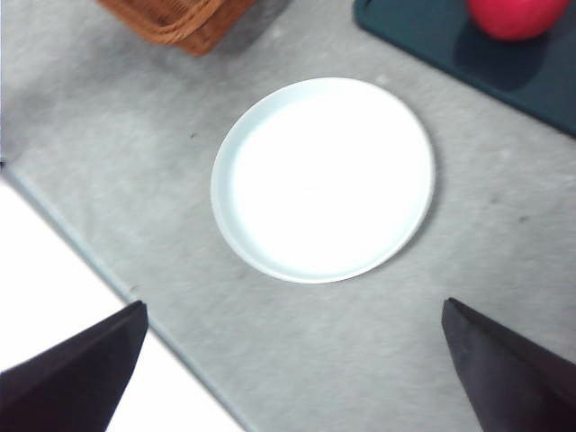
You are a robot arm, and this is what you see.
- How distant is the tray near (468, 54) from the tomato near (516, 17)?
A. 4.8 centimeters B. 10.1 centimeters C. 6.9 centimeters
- A. 4.8 centimeters
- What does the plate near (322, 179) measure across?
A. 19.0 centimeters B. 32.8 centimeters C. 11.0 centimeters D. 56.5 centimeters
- A. 19.0 centimeters
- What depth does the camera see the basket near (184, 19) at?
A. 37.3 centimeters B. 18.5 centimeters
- A. 37.3 centimeters
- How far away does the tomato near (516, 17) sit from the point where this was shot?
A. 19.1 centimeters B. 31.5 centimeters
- B. 31.5 centimeters
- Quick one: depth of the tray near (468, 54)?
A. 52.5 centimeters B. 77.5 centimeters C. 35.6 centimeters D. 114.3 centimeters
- C. 35.6 centimeters
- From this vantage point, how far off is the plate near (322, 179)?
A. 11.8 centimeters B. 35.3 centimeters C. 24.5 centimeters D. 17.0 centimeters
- B. 35.3 centimeters
